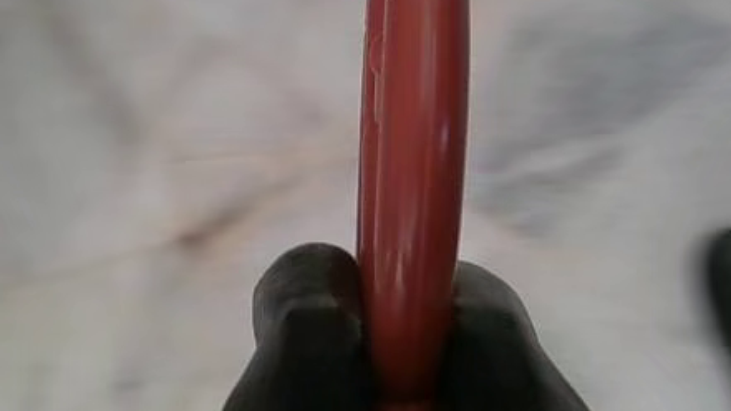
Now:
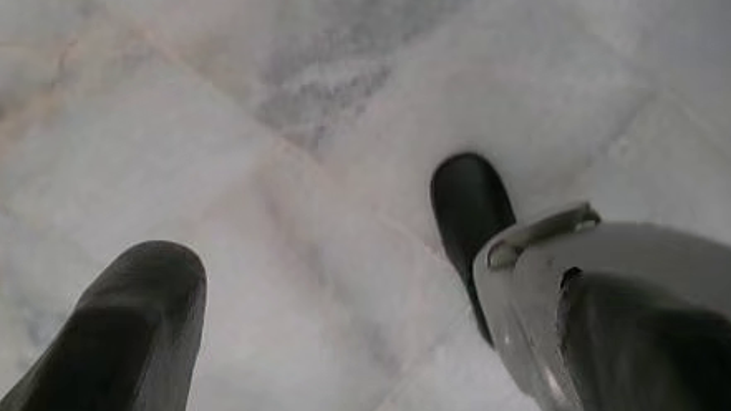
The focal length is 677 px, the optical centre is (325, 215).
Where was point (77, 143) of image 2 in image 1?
[304, 239]
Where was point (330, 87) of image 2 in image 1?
[550, 174]
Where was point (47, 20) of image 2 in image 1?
[279, 130]
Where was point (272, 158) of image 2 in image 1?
[492, 247]
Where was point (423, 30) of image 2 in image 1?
[649, 110]
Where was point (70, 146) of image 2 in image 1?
[299, 243]
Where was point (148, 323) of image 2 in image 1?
on the gripper
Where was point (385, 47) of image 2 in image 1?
[607, 130]
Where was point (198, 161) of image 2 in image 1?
hidden
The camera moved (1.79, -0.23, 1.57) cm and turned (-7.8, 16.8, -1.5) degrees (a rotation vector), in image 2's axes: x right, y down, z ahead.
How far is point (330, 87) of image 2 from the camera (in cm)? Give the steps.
Match in image 1: (550, 174)
Lens distortion: small
Without the rotation = (550, 174) rotated by (7.8, -16.8, 1.5) degrees = (348, 87)
Disparity in x = 348 - 330 = 18 px
Pixels from centre = 348 - 325 = 23 px
Depth = (focal length * move right - pixels from centre * move ahead) / disparity = (677 * 1.79 - 23 * 1.57) / 18 = (1211.83 - 36.11) / 18 = 1175.72 / 18 = 65.3 cm
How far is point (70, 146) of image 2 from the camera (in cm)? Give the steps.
Match in image 1: (299, 243)
Lens distortion: small
Without the rotation = (299, 243) rotated by (7.8, -16.8, 1.5) degrees = (92, 145)
Disparity in x = 92 - 70 = 22 px
Pixels from centre = 92 - 325 = -233 px
Depth = (focal length * move right - pixels from centre * move ahead) / disparity = (677 * 1.79 - (-233) * 1.57) / 22 = (1211.83 - (-365.81)) / 22 = 1577.64 / 22 = 71.7 cm
